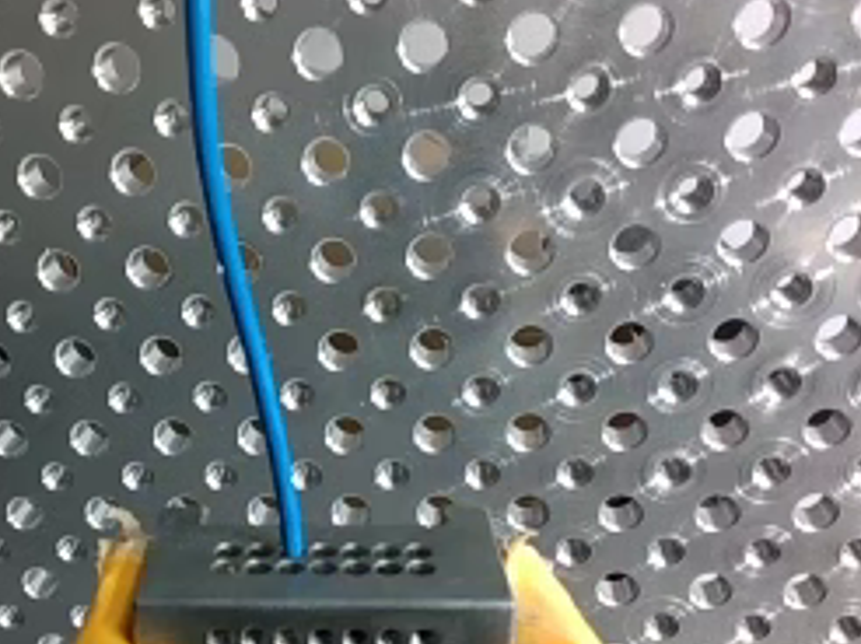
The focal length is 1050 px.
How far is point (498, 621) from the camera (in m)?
0.113
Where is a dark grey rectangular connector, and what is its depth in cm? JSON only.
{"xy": [369, 614], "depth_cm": 11.4}
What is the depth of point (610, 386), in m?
0.223
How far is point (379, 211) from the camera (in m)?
0.216
